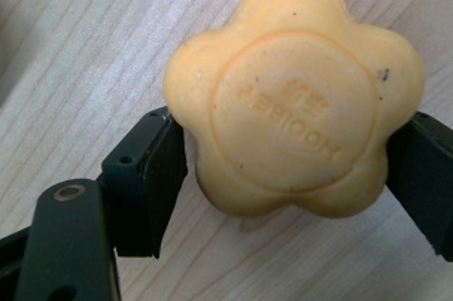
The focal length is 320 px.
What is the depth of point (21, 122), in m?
0.114
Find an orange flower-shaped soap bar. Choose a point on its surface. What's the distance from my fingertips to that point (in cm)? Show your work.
Where the fingertips would meet: at (279, 128), depth: about 11.2 cm
Orange flower-shaped soap bar: at (294, 93), depth: about 6.4 cm
Forward = object depth - fingertip depth = 6.4 - 11.2 = -4.8 cm
Right of the fingertips: about -0.1 cm
Down from the fingertips: about -0.8 cm
Straight-line distance = sqrt(forward^2 + right^2 + down^2) = sqrt((-4.8)^2 + (-0.1)^2 + (-0.8)^2) = 4.9 cm
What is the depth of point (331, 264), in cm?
12.0
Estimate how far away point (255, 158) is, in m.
0.068
